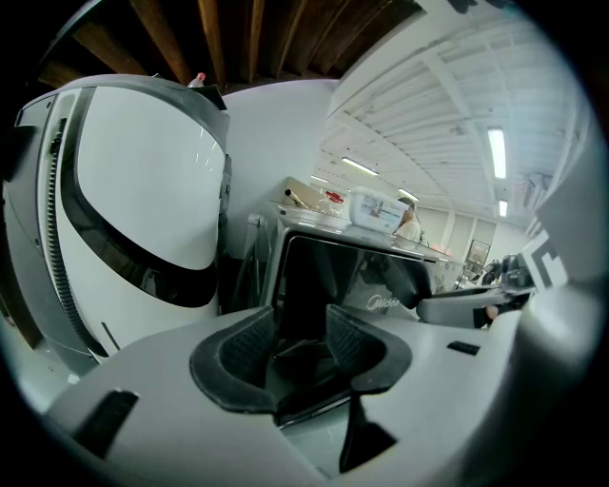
| logo visible | yes |
| the spot at column 340, row 276 camera range | 10.3cm |
